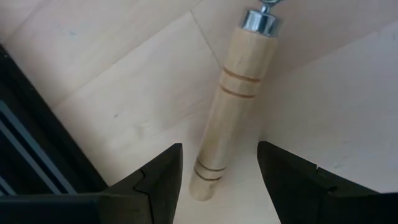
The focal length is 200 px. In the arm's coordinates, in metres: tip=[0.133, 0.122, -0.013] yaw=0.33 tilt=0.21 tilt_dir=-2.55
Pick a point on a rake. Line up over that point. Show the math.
Rake: pixel (231, 112)
Going straight down, the gripper lands at: (219, 149)
Offset right in the image: about 0.006 m
Offset up in the image: about 0.027 m
Image right, in the arm's axes = (cos(yaw), sin(yaw)) = (cos(0.33), sin(0.33)) = (0.946, 0.324)
Image up, in the arm's axes = (-sin(yaw), cos(yaw)) = (-0.324, 0.946)
Move = offset right * image right + offset up * image up = 0.006 * (0.946, 0.324) + 0.027 * (-0.324, 0.946) = (-0.003, 0.027) m
New position = tip + move = (0.133, 0.122) + (-0.003, 0.027) = (0.130, 0.149) m
Distance to move = sqrt((-0.003)^2 + 0.027^2) = 0.027 m
Already lined up (within 0.02 m)? 0.027 >= 0.02, so no
